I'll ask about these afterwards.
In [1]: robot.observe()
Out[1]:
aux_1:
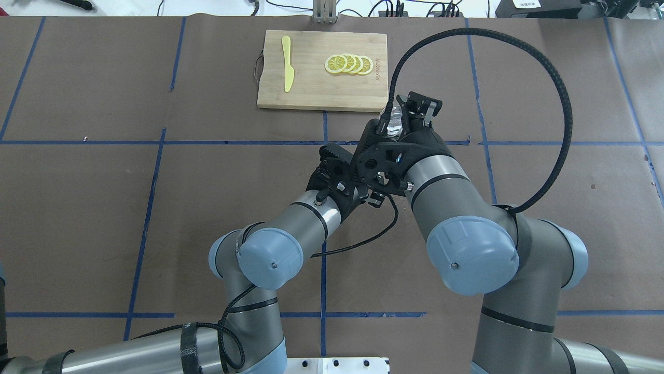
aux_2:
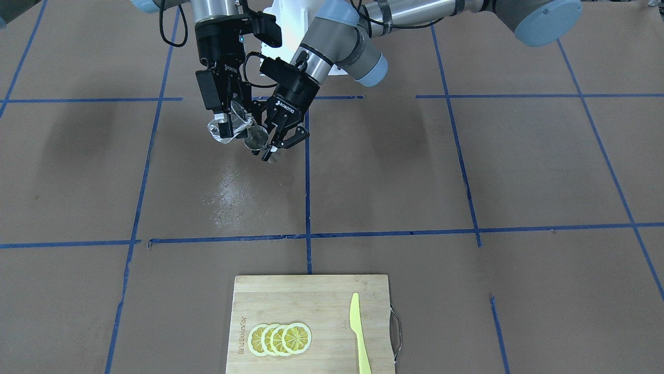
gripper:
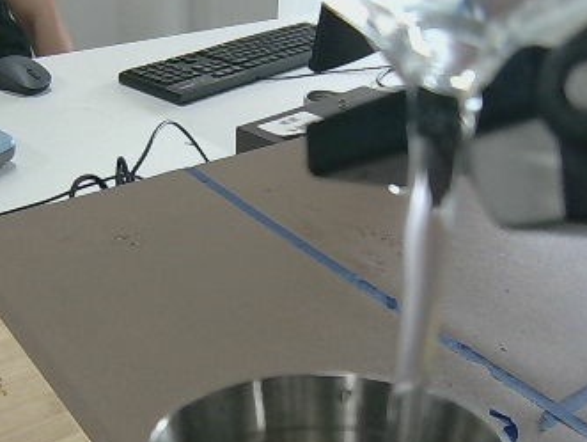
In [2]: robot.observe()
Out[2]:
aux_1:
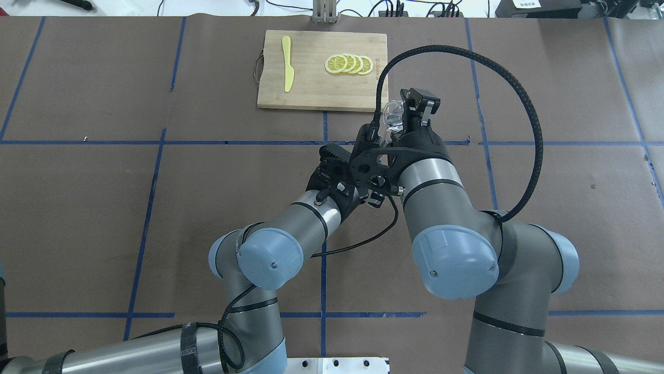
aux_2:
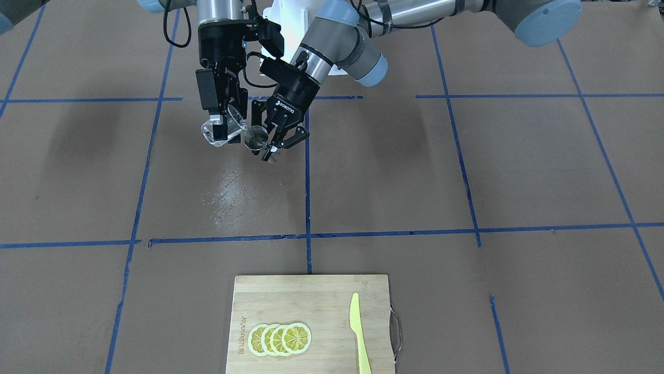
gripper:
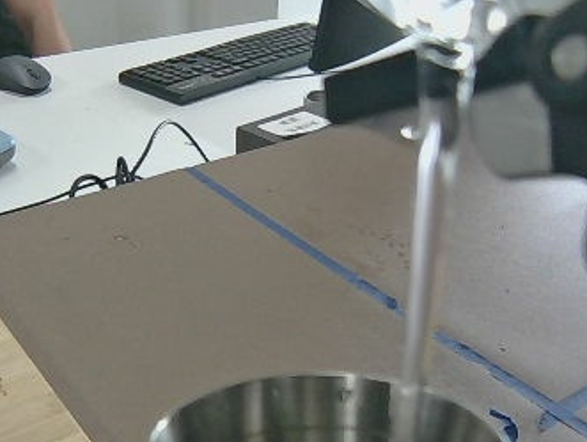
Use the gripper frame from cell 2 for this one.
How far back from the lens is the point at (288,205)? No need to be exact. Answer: Around 69 centimeters.
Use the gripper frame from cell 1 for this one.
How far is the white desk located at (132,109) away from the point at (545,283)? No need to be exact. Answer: Straight line: 72 centimeters.
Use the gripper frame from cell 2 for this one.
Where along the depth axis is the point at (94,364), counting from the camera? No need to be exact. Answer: It's 49 centimeters away.
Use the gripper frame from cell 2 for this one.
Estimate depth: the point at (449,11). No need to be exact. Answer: The camera is 12 centimeters from the point at (449,11).
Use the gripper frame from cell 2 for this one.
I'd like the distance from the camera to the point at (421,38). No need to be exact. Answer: I'd say 13 centimeters.
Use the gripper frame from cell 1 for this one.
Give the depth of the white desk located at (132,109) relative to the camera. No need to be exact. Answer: About 116 centimeters.
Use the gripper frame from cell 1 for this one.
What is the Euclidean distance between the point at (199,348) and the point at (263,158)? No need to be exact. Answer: roughly 30 centimeters
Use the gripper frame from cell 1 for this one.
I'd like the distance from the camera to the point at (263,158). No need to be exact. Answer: Depth: 77 centimeters.
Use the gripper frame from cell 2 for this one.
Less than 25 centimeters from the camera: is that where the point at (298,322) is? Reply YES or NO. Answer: NO
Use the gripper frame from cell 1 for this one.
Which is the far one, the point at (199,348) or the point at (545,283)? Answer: That's the point at (545,283).
